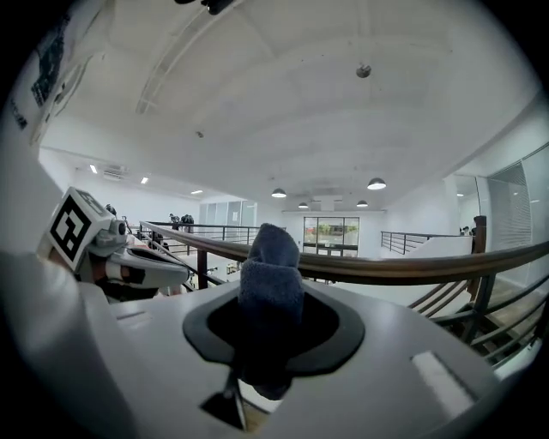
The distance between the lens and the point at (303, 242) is 825 cm.
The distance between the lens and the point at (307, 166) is 452 cm.
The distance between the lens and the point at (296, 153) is 389 cm.
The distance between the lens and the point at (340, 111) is 218 cm.
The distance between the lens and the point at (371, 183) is 295 cm.
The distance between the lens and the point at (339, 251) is 725 cm.
